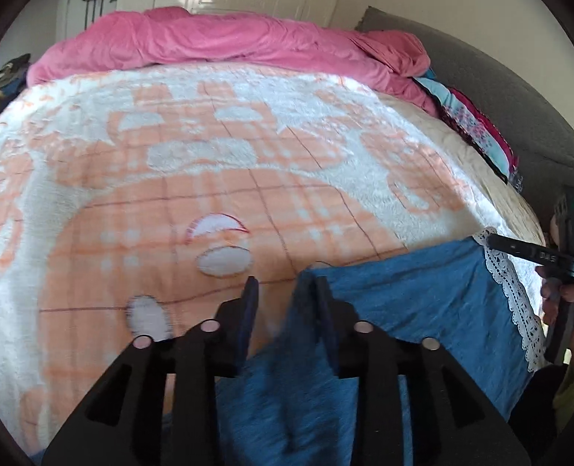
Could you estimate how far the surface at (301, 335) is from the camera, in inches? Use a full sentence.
The depth at the surface at (301, 335) is 4.1 inches.

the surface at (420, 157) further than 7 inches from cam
yes

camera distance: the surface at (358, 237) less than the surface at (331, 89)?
yes

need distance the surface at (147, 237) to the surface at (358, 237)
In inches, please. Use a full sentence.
The real-world distance between the surface at (147, 237) and the surface at (358, 237) is approximately 6.2 inches.

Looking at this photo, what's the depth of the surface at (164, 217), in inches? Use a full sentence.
The picture puts the surface at (164, 217) at a depth of 5.6 inches.

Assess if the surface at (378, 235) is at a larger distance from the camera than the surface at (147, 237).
yes

